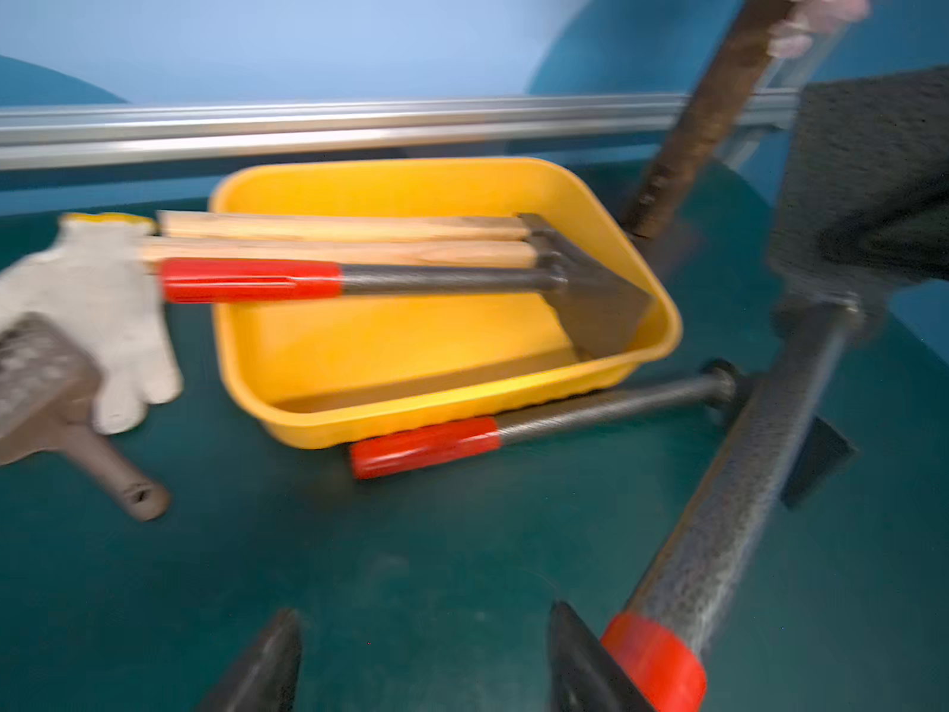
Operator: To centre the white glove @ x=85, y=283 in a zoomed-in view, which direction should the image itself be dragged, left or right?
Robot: Right
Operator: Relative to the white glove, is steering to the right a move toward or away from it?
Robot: Away from
